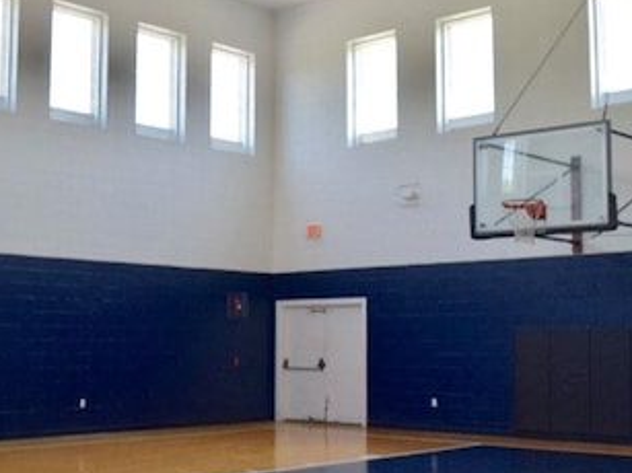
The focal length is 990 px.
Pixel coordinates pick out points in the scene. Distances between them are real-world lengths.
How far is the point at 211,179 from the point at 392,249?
9.05ft

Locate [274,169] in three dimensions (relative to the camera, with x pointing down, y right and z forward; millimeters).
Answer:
(-1012, -630, 14995)

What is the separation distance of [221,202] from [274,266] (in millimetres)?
1406

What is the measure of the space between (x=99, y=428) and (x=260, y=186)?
445 centimetres

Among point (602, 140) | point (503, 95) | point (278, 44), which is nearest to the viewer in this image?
point (602, 140)

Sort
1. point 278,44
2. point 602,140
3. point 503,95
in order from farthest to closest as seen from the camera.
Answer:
point 278,44 → point 503,95 → point 602,140

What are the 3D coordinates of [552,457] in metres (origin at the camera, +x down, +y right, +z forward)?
(2.28, 2.43, 10.23)

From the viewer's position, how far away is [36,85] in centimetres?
1199

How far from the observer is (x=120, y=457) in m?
9.91

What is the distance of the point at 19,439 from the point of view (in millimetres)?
11496

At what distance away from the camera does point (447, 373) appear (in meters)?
12.8

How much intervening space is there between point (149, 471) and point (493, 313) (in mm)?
5417

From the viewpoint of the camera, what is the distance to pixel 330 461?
31.5ft

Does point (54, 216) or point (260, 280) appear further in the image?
point (260, 280)

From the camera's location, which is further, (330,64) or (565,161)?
(330,64)

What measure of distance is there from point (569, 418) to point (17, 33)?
8.03 meters

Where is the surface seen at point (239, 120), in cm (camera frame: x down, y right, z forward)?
(-173, -114, 1473)

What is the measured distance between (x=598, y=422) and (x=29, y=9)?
8.38 metres

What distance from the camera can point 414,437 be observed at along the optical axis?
1251 centimetres

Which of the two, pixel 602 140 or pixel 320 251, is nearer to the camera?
pixel 602 140

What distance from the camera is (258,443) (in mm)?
11508

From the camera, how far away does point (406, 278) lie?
13.4m

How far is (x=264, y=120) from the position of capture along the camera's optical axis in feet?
49.1
